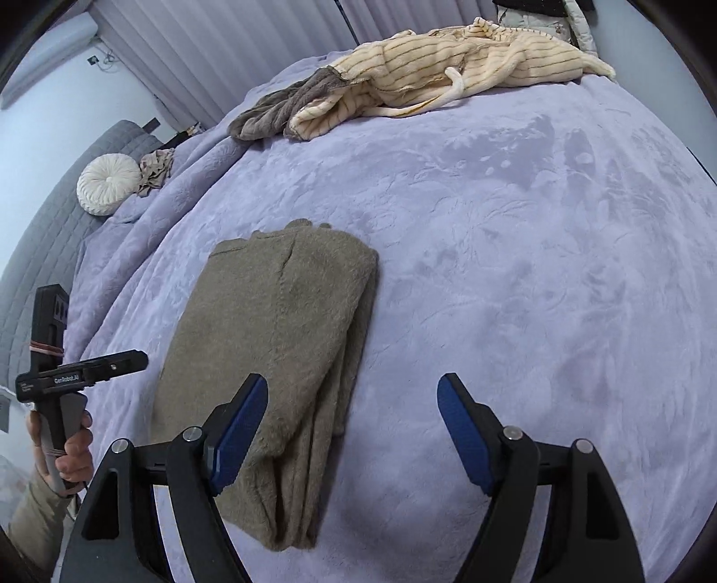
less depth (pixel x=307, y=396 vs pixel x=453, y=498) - Pixel x=453, y=498
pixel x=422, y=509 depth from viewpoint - 130 mm
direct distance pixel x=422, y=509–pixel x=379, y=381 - 93 mm
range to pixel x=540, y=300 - 162 mm
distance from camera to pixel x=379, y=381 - 187 mm
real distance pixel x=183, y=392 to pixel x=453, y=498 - 237 mm
